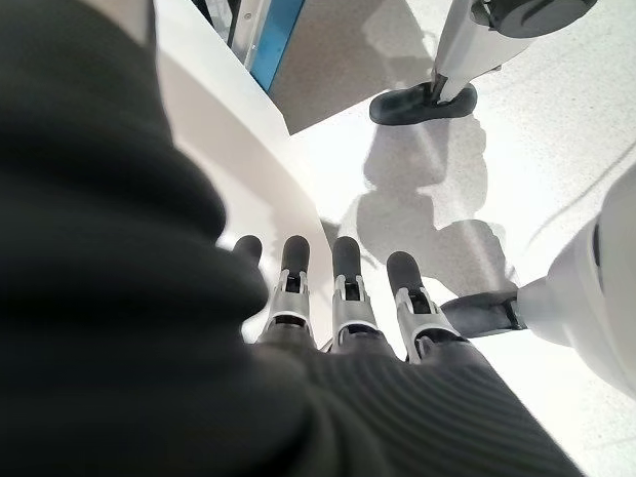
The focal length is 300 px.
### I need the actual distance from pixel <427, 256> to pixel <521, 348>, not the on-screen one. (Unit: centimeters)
About 18.3 cm

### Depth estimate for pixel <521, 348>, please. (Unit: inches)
About 18.4 in

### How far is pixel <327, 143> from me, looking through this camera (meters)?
About 0.571 m

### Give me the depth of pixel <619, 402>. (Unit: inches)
About 17.1 in

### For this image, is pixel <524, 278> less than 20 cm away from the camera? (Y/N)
N

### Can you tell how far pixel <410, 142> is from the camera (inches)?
About 21.6 in

